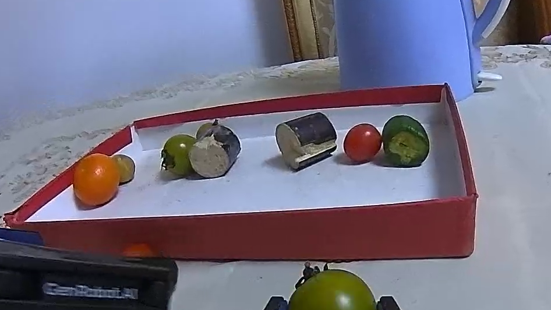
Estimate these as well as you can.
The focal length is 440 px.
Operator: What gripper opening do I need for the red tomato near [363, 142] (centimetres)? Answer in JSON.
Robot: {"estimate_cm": 2.8}
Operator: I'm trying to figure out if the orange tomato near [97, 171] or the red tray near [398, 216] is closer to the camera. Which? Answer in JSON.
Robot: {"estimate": "red tray"}
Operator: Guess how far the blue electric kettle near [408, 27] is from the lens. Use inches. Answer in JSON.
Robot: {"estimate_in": 15.2}
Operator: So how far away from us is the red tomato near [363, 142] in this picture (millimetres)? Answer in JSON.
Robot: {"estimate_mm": 304}
